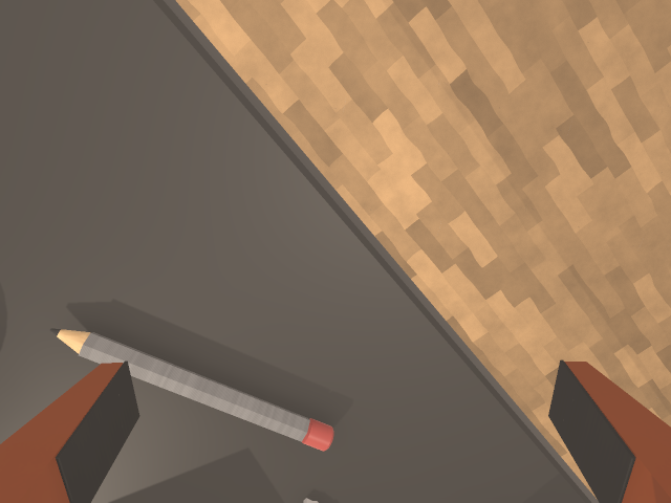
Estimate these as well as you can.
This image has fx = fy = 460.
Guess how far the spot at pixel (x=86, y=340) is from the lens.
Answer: It's 6.2 inches away.
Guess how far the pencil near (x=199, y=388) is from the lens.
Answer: It's 6.5 inches away.
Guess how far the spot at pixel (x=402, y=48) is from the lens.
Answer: It's 29.9 inches away.
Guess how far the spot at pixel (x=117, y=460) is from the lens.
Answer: It's 7.3 inches away.
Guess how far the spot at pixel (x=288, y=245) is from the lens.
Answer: It's 6.2 inches away.
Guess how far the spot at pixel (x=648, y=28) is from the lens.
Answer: It's 30.1 inches away.
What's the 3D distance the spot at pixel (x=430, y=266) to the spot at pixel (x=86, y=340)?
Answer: 30.9 inches
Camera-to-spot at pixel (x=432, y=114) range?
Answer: Maybe 31.4 inches.
